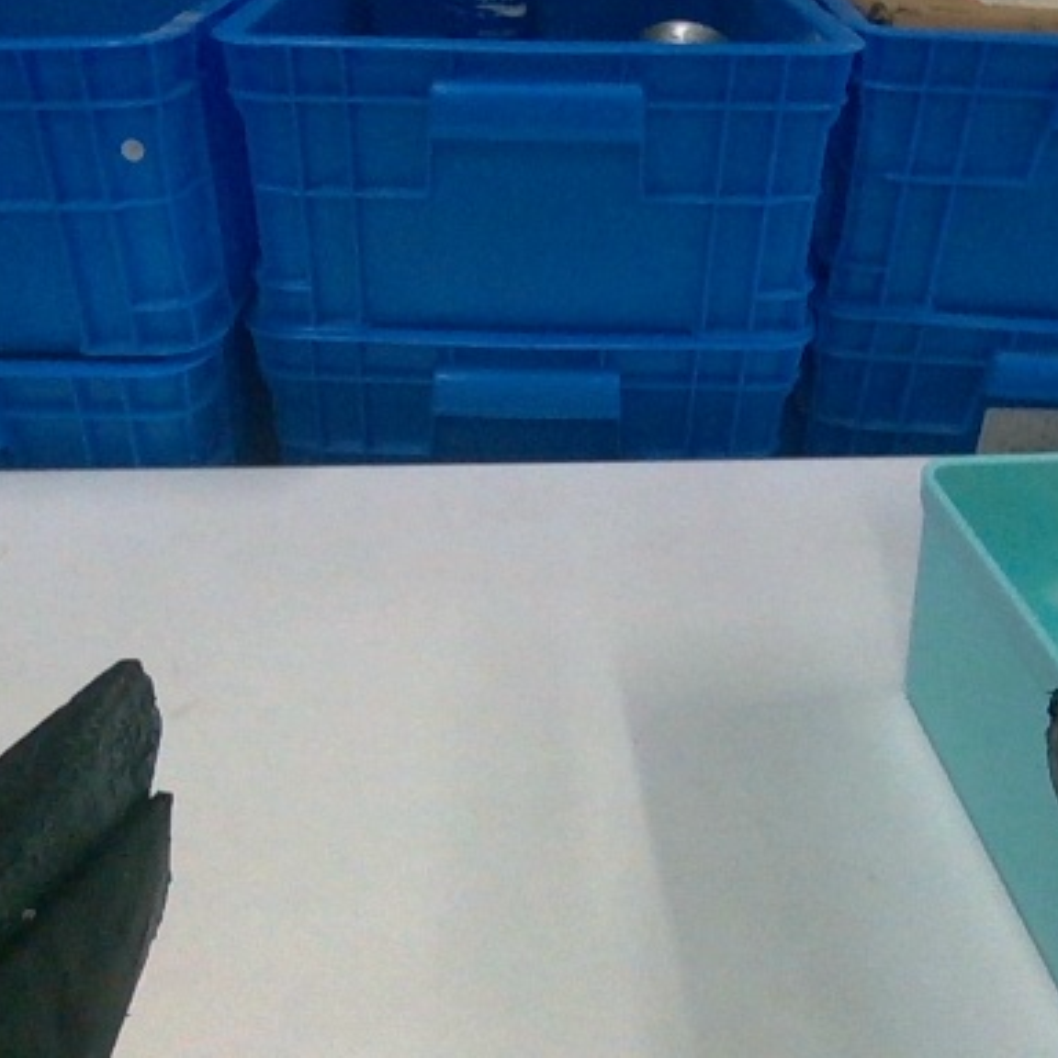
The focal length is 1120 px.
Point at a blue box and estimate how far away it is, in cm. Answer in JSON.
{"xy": [588, 177], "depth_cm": 56.5}
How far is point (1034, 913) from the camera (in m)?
0.350
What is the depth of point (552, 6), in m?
0.903
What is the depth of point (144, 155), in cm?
52.0
